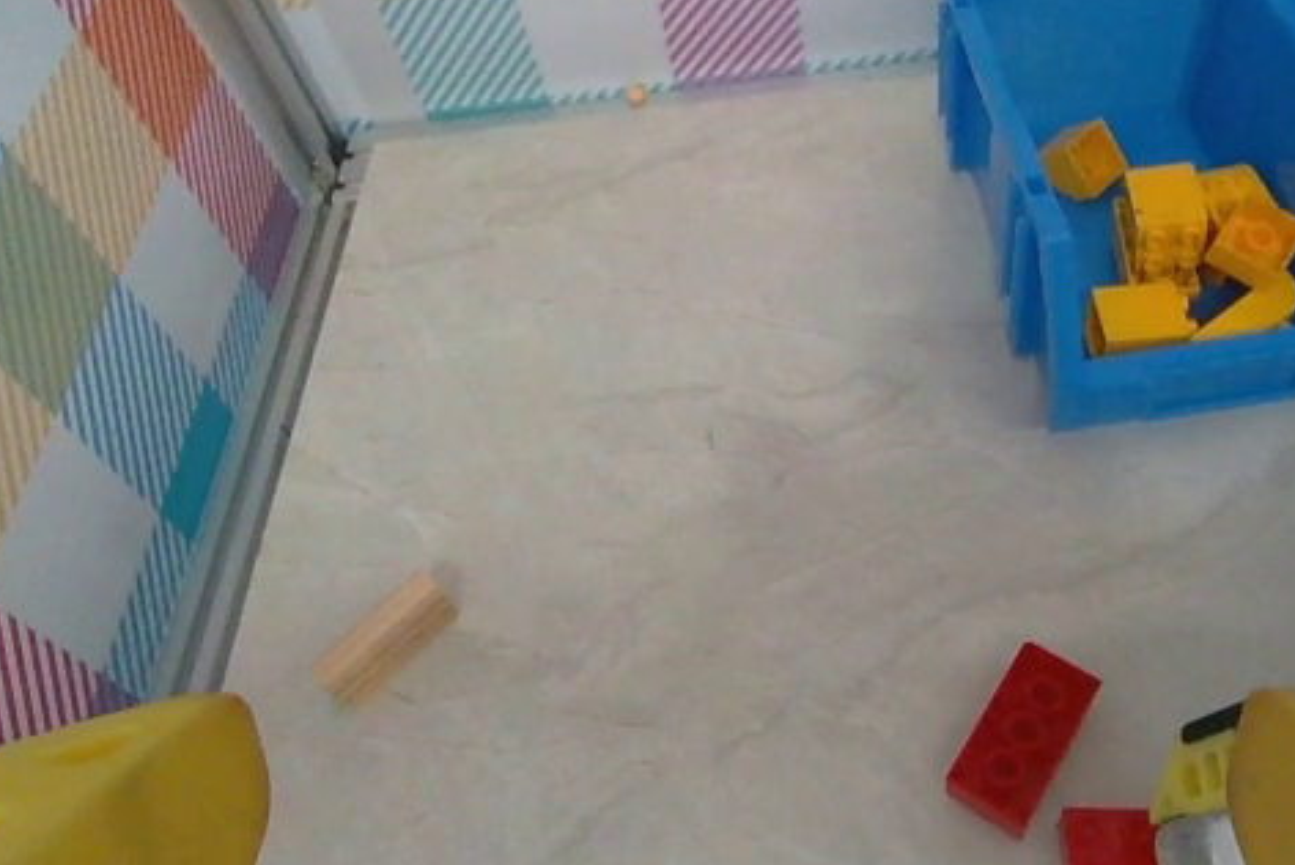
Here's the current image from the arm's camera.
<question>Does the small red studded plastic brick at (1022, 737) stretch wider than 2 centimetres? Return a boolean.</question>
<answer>true</answer>
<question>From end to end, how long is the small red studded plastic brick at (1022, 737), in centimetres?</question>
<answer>About 6.7 centimetres.</answer>
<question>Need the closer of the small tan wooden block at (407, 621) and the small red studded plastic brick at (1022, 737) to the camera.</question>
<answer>Closer: the small red studded plastic brick</answer>
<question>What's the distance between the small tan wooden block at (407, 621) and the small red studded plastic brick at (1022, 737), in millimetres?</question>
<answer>It's about 257 millimetres.</answer>
